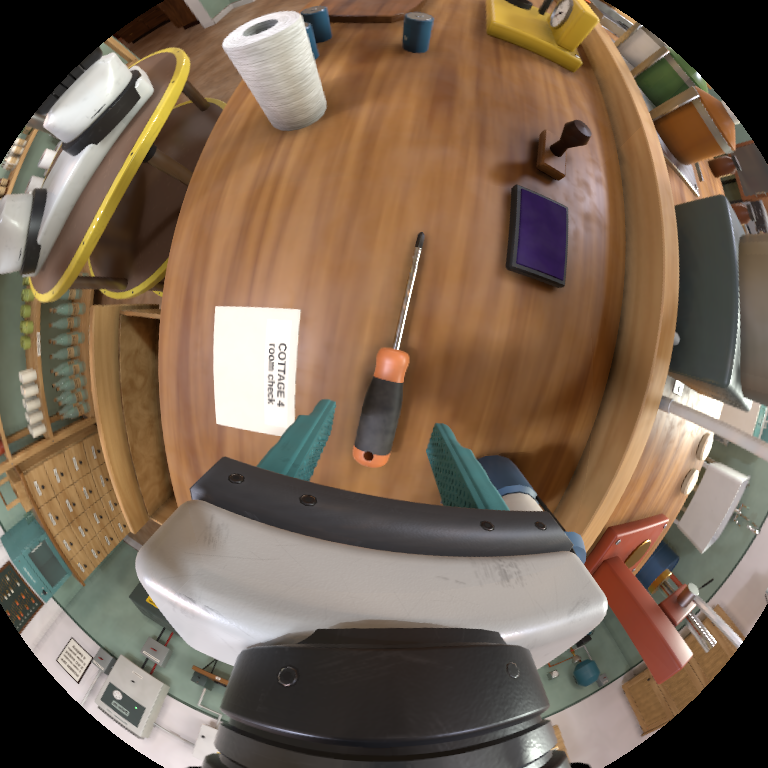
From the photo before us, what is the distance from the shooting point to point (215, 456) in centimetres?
25.0

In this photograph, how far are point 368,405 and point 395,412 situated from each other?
0.022 m

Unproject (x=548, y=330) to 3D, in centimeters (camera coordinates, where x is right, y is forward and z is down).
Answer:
(15.9, 22.0, -5.2)

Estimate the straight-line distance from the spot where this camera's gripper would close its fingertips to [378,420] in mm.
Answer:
25

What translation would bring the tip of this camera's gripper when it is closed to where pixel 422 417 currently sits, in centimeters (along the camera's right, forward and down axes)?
(3.6, 5.6, 0.0)

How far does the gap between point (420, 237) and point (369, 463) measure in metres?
0.192

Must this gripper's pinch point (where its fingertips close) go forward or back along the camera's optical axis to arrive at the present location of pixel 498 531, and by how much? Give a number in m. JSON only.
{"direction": "back", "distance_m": 0.120}

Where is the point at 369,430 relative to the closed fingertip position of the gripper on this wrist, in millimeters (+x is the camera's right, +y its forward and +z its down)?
(-11, 27, 7)

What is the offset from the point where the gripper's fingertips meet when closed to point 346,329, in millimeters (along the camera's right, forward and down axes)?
(-31, 37, -77)

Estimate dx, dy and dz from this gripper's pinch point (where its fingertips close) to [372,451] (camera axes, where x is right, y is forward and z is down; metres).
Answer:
(-0.008, 0.029, 0.024)

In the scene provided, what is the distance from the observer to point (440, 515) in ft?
0.222

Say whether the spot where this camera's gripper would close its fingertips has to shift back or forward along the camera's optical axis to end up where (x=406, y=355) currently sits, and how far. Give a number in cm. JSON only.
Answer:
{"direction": "forward", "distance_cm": 2.3}

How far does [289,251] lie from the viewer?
0.204 meters

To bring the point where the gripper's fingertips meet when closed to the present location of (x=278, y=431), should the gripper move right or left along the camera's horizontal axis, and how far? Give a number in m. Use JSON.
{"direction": "left", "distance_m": 0.101}

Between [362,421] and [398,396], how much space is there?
0.116 ft

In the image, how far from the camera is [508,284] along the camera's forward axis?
21.1 cm

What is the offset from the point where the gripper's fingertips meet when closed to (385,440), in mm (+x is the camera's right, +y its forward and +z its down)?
(2, 28, 15)

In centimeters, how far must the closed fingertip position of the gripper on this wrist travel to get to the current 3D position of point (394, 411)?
2.8

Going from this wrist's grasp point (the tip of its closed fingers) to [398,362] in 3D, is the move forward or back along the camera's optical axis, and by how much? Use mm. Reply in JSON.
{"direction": "forward", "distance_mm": 19}

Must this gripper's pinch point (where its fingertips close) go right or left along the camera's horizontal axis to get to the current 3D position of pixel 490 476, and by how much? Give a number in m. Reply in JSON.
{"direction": "right", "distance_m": 0.096}
